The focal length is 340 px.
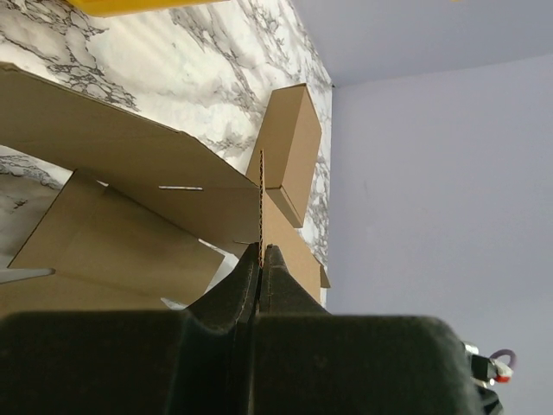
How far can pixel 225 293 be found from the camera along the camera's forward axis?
0.092m

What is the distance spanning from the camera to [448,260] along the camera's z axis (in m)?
0.691

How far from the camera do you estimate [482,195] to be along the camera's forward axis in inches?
26.92

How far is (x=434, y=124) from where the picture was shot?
746 mm

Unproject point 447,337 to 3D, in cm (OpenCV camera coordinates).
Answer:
(1.6, 1.2, 3.2)

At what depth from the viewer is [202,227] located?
268 mm

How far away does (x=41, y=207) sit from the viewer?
0.197 meters

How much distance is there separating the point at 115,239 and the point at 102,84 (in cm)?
10.9

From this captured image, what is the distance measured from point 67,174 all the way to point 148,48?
12.9 cm

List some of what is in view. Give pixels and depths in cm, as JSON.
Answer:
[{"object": "sheet", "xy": [130, 165], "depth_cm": 16.8}]

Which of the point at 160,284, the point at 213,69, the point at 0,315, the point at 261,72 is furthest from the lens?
the point at 261,72

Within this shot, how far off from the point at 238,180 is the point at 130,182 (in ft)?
0.280

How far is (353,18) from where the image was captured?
0.614 meters

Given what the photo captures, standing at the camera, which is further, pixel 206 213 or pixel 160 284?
pixel 160 284

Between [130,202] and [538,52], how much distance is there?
0.822 m

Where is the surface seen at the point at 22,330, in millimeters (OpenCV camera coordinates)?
(-25, 12, 33)

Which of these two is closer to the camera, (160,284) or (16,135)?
(16,135)

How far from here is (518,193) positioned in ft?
2.160
